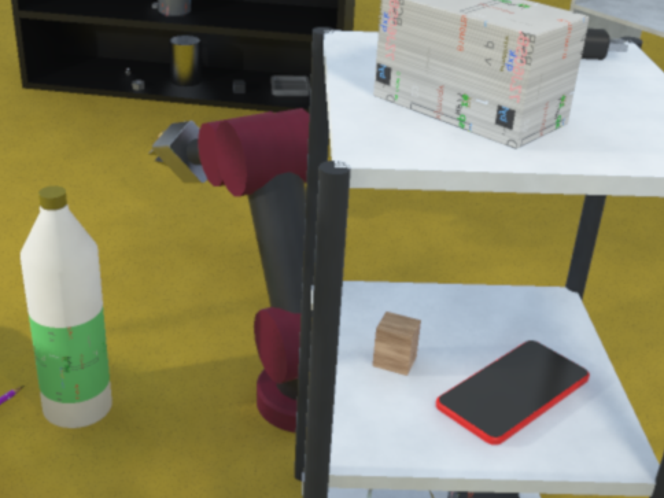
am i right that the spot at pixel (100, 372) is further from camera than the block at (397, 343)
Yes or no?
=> yes
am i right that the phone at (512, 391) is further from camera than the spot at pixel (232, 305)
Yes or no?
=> no
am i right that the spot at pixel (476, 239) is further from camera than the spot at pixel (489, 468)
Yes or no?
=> yes
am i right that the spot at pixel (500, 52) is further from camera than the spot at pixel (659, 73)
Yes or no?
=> no
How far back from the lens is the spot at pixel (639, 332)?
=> 1379 millimetres.
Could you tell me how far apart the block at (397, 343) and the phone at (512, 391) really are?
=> I get 107 millimetres.
